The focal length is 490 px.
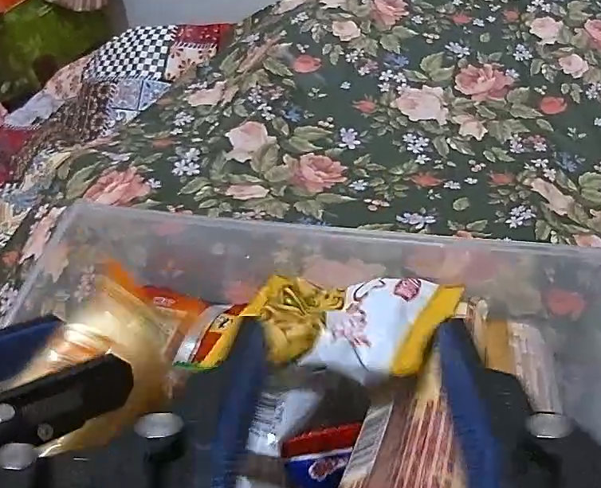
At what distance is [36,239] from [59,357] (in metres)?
0.245

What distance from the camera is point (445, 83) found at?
0.479m

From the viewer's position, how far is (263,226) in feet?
0.674

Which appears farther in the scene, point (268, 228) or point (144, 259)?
point (144, 259)

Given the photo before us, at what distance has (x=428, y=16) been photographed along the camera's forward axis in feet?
1.749

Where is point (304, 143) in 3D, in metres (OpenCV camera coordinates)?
(0.003, -0.090, 0.438)

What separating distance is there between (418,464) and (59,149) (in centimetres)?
91.8

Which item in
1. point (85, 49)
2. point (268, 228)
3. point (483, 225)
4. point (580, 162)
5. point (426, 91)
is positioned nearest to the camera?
point (268, 228)

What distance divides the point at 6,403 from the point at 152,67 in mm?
969

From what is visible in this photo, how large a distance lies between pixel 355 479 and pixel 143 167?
317 millimetres

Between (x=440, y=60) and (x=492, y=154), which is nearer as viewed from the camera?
(x=492, y=154)

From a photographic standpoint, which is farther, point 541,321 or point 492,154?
point 492,154

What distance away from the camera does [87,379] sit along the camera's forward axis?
133 millimetres

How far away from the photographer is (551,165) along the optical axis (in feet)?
1.272

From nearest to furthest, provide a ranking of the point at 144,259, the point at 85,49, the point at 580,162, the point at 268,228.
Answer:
1. the point at 268,228
2. the point at 144,259
3. the point at 580,162
4. the point at 85,49

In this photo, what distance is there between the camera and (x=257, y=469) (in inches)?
5.88

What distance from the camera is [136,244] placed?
241mm

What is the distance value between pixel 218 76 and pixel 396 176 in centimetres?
29.3

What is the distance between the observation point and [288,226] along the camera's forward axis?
0.201 meters

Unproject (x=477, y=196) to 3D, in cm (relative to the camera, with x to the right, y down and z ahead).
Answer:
(13.5, -3.6, 36.2)

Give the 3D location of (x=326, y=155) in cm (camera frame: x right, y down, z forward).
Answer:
(2.2, -7.8, 43.0)

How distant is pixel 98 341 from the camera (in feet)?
0.542

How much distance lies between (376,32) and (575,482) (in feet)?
1.785
